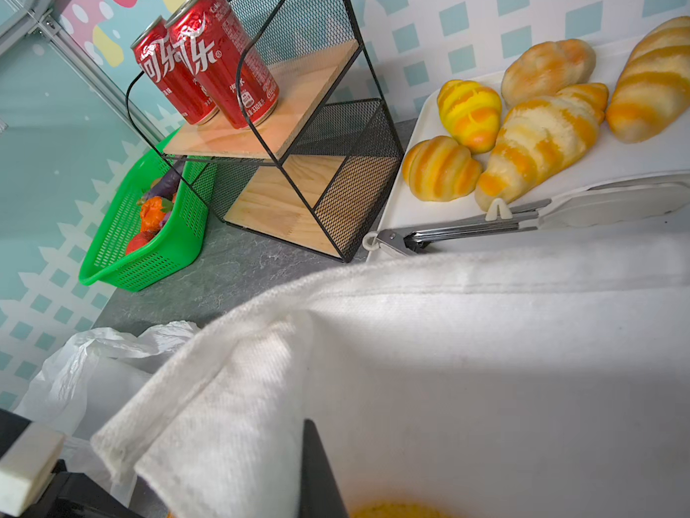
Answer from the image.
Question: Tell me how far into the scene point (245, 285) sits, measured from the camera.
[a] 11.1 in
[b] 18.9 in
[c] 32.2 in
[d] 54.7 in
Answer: b

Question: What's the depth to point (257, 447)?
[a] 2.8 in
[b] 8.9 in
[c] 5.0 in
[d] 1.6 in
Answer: a

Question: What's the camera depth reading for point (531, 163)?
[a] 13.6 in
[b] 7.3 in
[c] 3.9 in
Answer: a

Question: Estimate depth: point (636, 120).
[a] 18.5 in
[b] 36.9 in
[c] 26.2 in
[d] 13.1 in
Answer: d

